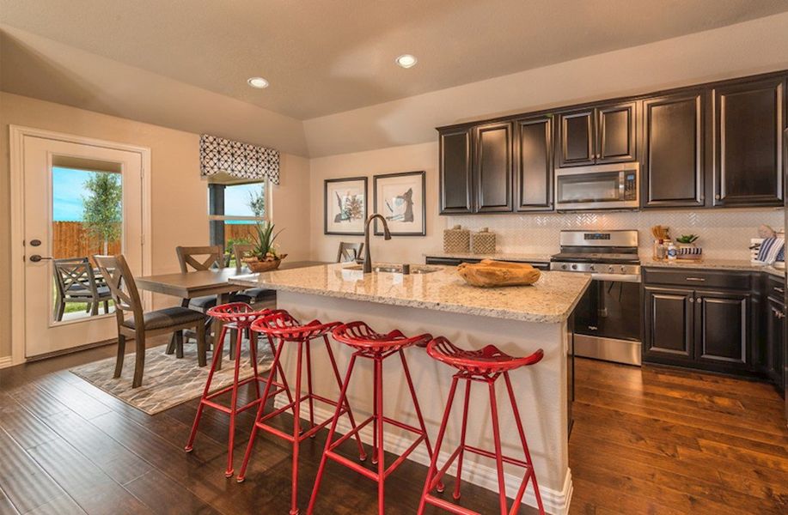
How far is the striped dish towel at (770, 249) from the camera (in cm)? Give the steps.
Opposite edges: (755, 258), (784, 258)
Real size ~ 22.2 cm
Size in the image = 784 - 755 = 29 px
Focal length ~ 380 px
Depth = focal length * real size / size in the image = 380 * 22.2 / 29 = 290.9 cm
